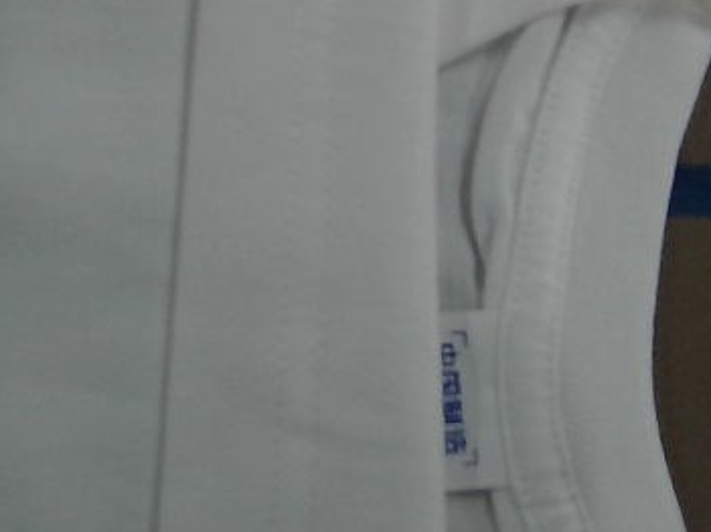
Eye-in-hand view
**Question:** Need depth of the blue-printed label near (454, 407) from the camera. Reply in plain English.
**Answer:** The range from the camera to the blue-printed label near (454, 407) is 16.3 cm.

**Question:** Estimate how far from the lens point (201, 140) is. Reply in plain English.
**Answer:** The depth at point (201, 140) is 15.3 cm.

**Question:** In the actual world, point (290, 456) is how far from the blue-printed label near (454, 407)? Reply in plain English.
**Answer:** The Euclidean distance from point (290, 456) to the blue-printed label near (454, 407) measures 3.0 cm.

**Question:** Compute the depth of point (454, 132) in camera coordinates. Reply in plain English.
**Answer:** By my estimate, point (454, 132) is 16.7 cm from the camera.

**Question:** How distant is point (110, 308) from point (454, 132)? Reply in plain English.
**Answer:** From point (454, 132) to point (110, 308) it is 6.7 cm.

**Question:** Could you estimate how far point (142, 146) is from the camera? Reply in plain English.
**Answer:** The range from the camera to point (142, 146) is 15.2 cm.

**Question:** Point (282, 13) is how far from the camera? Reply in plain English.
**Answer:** In camera coordinates, point (282, 13) has a depth of 15.9 cm.

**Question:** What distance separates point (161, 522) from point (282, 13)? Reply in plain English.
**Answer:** Between point (161, 522) and point (282, 13), the distance is 8.7 cm.

